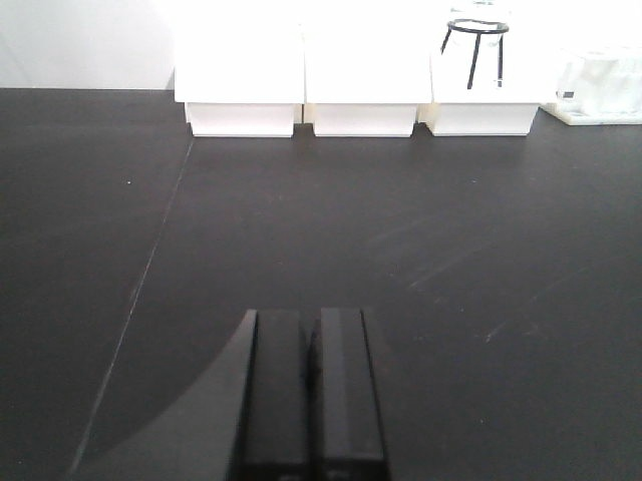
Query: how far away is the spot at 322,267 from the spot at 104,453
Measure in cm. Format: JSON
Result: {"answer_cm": 20.4}
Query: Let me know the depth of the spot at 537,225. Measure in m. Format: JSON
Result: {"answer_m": 0.466}
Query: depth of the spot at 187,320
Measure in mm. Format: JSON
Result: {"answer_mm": 346}
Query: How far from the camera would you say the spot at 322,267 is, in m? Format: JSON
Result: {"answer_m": 0.404}
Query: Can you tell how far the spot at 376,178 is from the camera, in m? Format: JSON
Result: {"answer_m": 0.546}
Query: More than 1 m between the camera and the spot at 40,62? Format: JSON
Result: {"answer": false}
